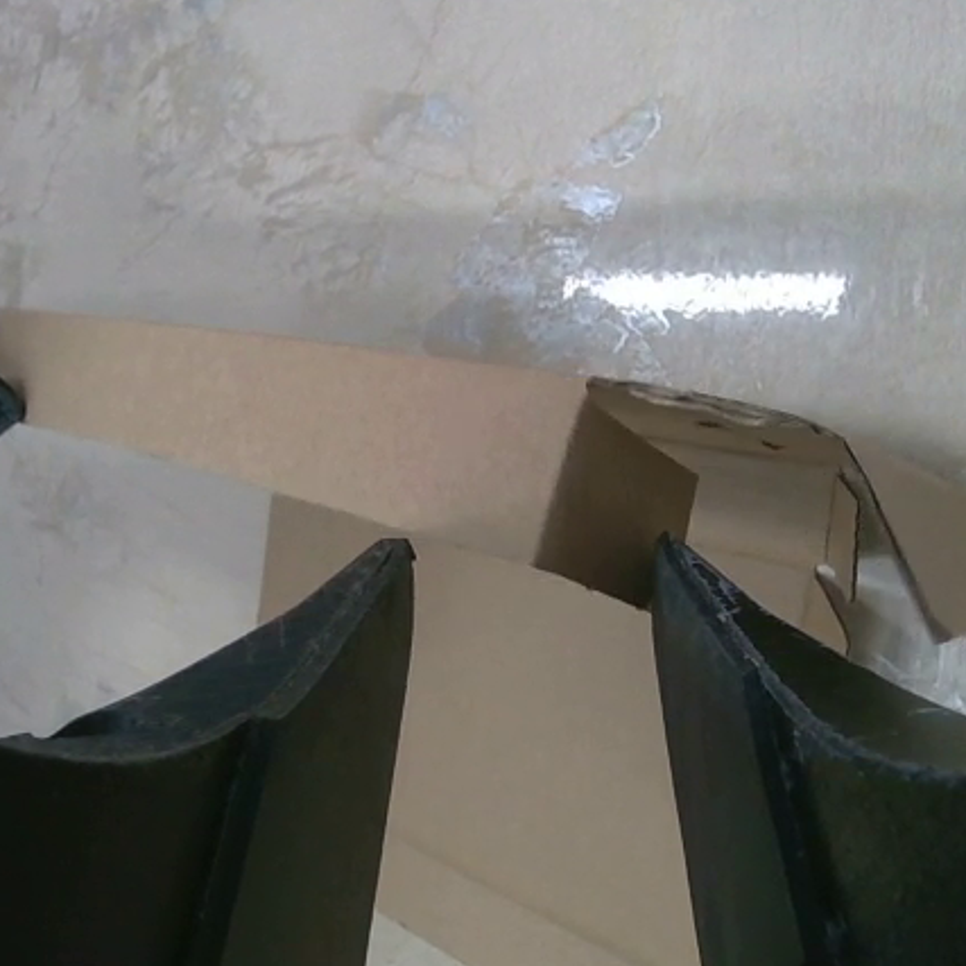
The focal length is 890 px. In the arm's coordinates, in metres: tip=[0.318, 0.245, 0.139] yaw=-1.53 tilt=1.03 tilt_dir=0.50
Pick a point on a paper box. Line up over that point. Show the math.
Paper box: pixel (535, 487)
Where the gripper would land: (527, 557)
Gap right in the picture ≈ 0.008 m
Gap up in the picture ≈ 0.013 m
Picture right, in the arm's axes = (cos(yaw), sin(yaw)) = (cos(-1.53), sin(-1.53)) = (0.041, -0.999)
Picture up, in the arm's axes = (-sin(yaw), cos(yaw)) = (0.999, 0.041)
Move = gap right · picture right + gap up · picture up = 0.008 · (0.041, -0.999) + 0.013 · (0.999, 0.041) = (0.013, -0.007) m
New position = tip + move = (0.318, 0.245) + (0.013, -0.007) = (0.331, 0.238) m
Length of the move = √(0.013² + (-0.007)²) = 0.015 m
Lined up to begin with (within 0.02 m)? 0.015 < 0.02, so yes
